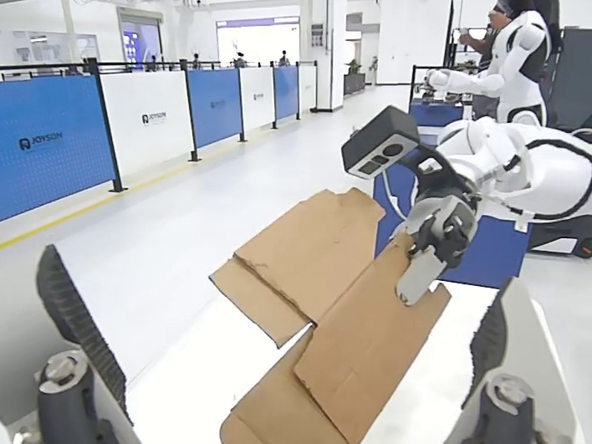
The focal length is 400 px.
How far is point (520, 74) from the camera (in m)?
2.079
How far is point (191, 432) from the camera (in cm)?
50.6
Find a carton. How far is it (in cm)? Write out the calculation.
Position in the image: (312, 267)
Edge pixels: (214, 282), (389, 397)
Size in pixels = sqrt((389 - 214)^2 + (397 - 282)^2) = 209 px
True size: about 14.9 cm
Distance = focal length * true size / size in pixels = 400 * 14.9 / 209 = 28.5 cm
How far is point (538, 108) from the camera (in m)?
2.165
